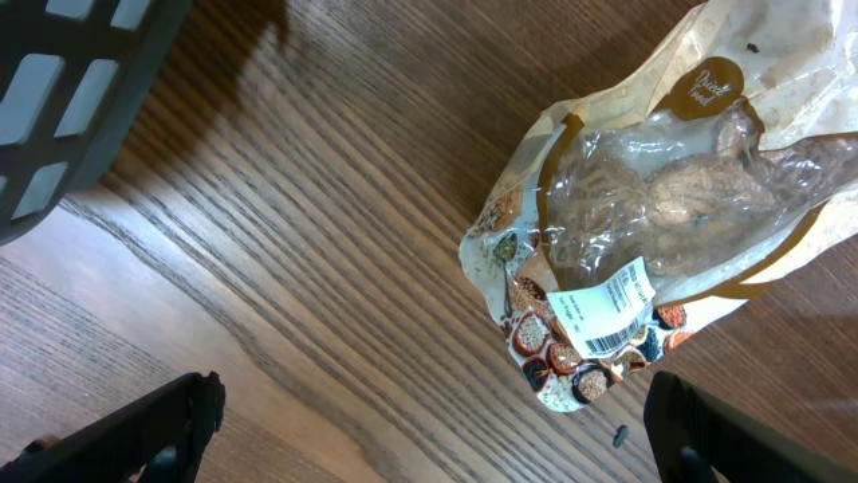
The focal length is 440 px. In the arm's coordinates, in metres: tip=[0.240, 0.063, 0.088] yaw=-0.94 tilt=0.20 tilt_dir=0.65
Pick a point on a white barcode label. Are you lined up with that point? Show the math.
White barcode label: pixel (603, 310)
Where the gripper would land: (429, 258)
Gap right in the image ≈ 0.069 m
Gap up in the image ≈ -0.014 m
Image right, in the arm's axes = (cos(yaw), sin(yaw)) = (cos(-0.94), sin(-0.94)) = (0.590, -0.808)
Image up, in the arm's axes = (-sin(yaw), cos(yaw)) = (0.808, 0.590)
Move = gap right × image right + gap up × image up = 0.069 × (0.590, -0.808) + (-0.014) × (0.808, 0.590) = (0.029, -0.064) m
Goal = tip + move = (0.240, 0.063) + (0.029, -0.064) = (0.269, -0.001) m
Distance to move = √(0.029² + (-0.064)²) = 0.070 m
Lined up (within 0.02 m)? 0.070 ≥ 0.02, so no
